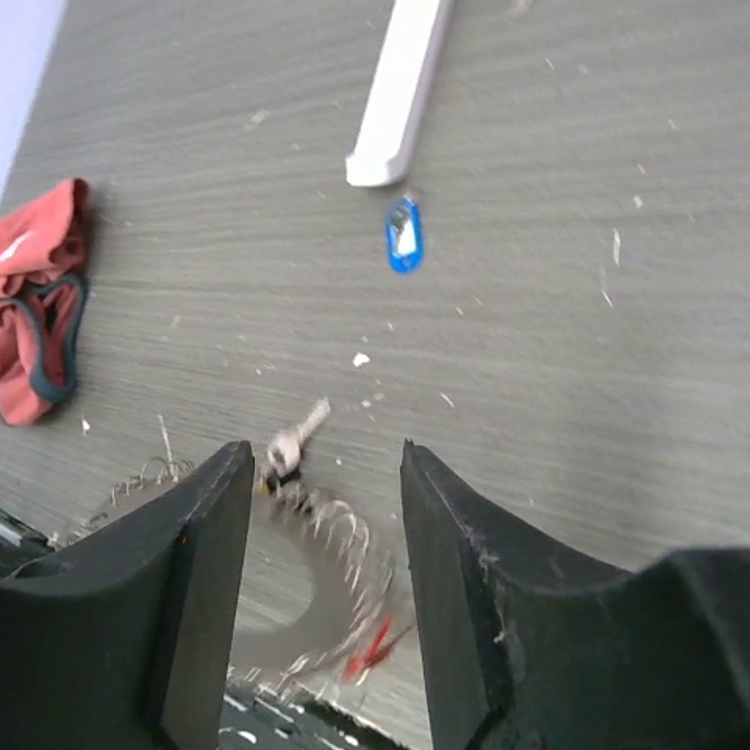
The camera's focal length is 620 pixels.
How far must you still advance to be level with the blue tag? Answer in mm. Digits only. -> 236
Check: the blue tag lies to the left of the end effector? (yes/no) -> No.
